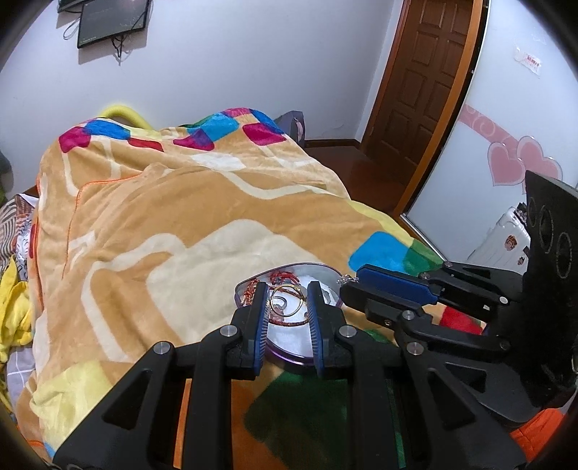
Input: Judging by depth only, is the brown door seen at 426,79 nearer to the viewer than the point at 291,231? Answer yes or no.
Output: No.
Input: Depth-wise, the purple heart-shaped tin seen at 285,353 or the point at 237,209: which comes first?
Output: The purple heart-shaped tin seen at 285,353.
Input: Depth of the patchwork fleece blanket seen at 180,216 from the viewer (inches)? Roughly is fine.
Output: 10 in.
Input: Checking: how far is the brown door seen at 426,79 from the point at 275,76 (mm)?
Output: 1210 mm.
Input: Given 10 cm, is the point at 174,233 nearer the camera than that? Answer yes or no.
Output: No.
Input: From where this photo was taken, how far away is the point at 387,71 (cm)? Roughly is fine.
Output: 146 cm.
